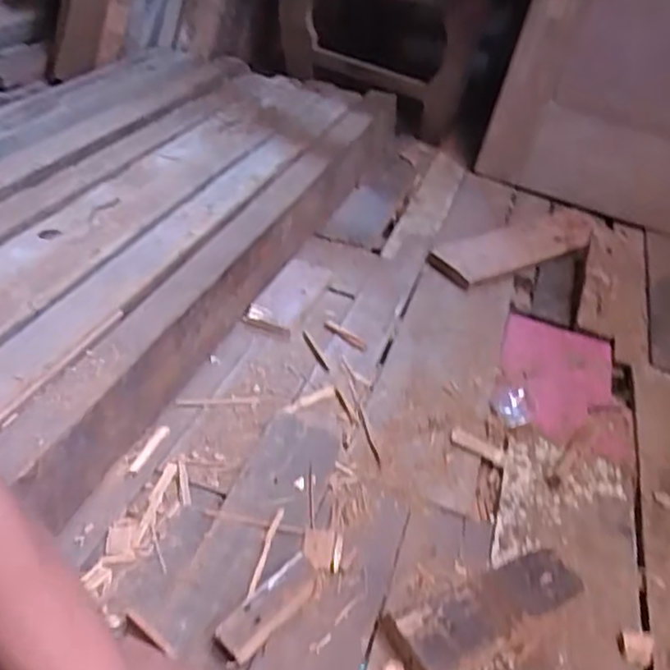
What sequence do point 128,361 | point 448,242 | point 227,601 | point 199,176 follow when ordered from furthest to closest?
point 448,242
point 199,176
point 128,361
point 227,601

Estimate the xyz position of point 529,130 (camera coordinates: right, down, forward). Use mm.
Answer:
(458, -481, 1530)

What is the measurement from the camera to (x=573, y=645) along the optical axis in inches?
26.96

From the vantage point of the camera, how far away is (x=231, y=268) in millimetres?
973

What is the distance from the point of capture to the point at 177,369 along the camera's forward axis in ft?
2.939

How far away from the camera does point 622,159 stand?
1.471 meters

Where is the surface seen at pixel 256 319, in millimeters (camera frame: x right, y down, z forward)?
(-128, -25, 1056)

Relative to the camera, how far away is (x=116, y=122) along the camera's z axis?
4.395ft

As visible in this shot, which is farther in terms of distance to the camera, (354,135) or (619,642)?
(354,135)

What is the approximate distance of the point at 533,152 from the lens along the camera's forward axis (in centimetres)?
153.6

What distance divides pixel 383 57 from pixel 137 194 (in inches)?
43.71

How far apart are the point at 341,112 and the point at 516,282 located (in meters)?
0.583

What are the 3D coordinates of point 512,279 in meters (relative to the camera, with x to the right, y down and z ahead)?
(0.341, -0.106, 1.244)

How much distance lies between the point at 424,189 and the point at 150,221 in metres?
0.721

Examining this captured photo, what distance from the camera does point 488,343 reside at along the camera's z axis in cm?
108.2

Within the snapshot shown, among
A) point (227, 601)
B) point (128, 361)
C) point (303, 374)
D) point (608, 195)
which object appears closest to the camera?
point (227, 601)

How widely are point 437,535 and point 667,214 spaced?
1.059 metres

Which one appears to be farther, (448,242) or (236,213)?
(448,242)

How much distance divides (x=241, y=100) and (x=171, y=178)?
43.2 cm

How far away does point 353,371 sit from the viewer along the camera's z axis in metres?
0.987

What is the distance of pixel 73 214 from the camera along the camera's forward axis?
40.15 inches

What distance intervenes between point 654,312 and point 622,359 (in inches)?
5.87
